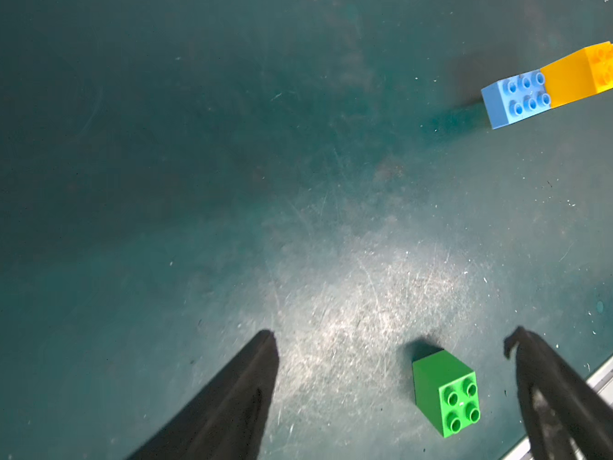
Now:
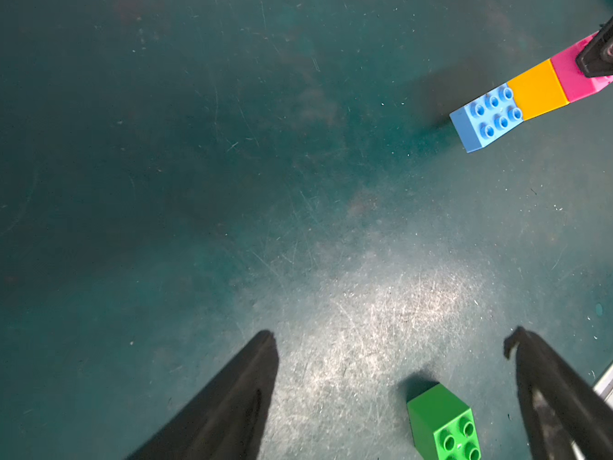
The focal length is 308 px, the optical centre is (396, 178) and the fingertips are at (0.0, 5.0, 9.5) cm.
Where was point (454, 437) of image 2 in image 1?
[458, 394]
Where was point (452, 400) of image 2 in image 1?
[457, 363]
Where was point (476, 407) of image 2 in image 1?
[477, 375]
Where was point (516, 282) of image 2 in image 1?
[524, 268]
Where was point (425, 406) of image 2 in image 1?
[430, 367]
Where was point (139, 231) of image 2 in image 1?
[186, 162]
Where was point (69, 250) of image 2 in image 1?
[123, 169]
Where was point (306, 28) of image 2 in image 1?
out of view
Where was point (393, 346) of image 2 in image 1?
[405, 307]
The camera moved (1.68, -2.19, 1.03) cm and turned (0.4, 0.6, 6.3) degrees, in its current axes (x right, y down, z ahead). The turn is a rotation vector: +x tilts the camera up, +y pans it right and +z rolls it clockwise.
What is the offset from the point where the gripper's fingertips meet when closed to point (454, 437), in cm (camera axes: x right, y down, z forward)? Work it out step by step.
In image 1: (458, 394)
Lens distortion: small
With the camera's turn undone = (458, 394) rotated by (-0.4, -0.6, -6.3) degrees = (478, 389)
Shift in y = 389 - 437 = -48 px
Pixels from centre = 389 - 178 = 211 px
Depth = (focal length * move down - pixels from centre * move ahead) / shift = (308 * (-2.19) - 211 * 1.03) / (-48) = (-674.52 - 217.33) / (-48) = -891.85 / (-48) = 18.6 cm
Right of the camera: about 3.6 cm
Down from the camera: about 14.7 cm
Offset = (right, down, depth) - fingertips = (3.6, 14.7, 18.6) - (0.0, 5.0, 9.5) = (3.6, 9.7, 9.1) cm
Between the fingers? no
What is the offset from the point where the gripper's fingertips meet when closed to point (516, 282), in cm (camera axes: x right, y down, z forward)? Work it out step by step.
In image 1: (524, 268)
Lens distortion: small
With the camera's turn undone = (524, 268) rotated by (-0.4, -0.6, -6.3) degrees = (530, 256)
Shift in y = 256 - 282 = -26 px
Pixels from centre = 256 - 178 = 78 px
Depth = (focal length * move down - pixels from centre * move ahead) / shift = (308 * (-2.19) - 78 * 1.03) / (-26) = (-674.52 - 80.34) / (-26) = -754.86 / (-26) = 29.0 cm
Right of the camera: about 11.4 cm
Down from the camera: about 9.2 cm
Offset = (right, down, depth) - fingertips = (11.4, 9.2, 29.0) - (0.0, 5.0, 9.5) = (11.4, 4.2, 19.5) cm
Between the fingers? no
